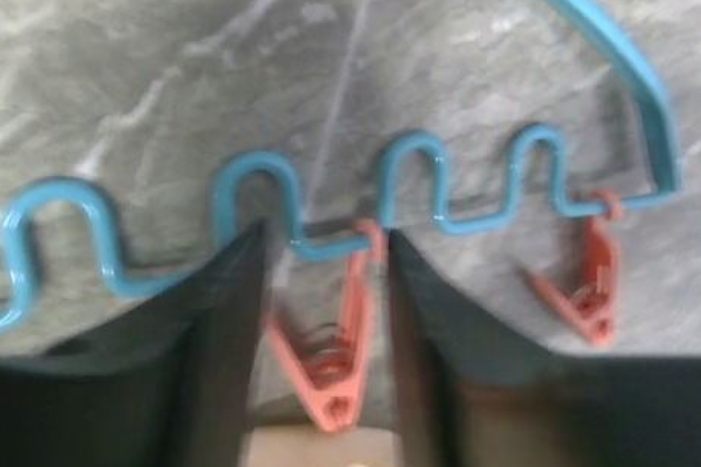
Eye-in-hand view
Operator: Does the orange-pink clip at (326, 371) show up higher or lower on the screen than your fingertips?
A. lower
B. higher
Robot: A
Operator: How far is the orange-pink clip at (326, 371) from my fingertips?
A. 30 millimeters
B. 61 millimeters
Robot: B
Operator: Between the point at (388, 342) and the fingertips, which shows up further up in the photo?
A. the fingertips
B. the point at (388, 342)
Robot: A
